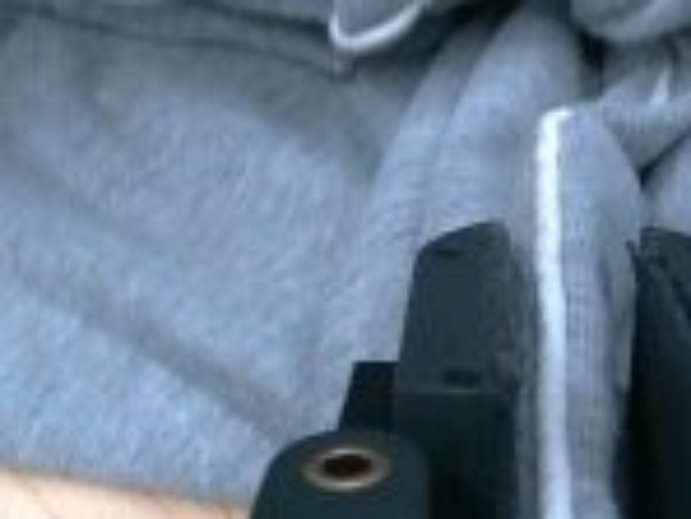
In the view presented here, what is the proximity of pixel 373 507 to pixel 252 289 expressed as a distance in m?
0.07

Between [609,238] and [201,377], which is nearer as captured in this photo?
[609,238]

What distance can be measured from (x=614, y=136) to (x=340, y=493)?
6.8 centimetres

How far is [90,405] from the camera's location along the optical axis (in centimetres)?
13.2

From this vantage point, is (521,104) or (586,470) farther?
(521,104)

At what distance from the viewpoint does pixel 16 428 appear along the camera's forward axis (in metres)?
0.14

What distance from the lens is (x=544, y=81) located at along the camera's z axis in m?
0.13

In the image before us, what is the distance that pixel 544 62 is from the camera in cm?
13.2

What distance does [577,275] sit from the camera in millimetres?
94

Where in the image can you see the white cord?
(554,192)

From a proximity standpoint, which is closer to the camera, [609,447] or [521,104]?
[609,447]

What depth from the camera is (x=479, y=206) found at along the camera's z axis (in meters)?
0.11

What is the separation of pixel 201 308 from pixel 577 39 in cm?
6.3

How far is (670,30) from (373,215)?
0.150 feet

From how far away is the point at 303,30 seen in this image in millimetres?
164

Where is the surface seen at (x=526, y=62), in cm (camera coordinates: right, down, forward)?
(2.4, -2.6, 13.2)

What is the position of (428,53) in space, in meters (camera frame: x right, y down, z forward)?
(0.014, -0.032, 0.158)

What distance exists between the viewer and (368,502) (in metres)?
0.07
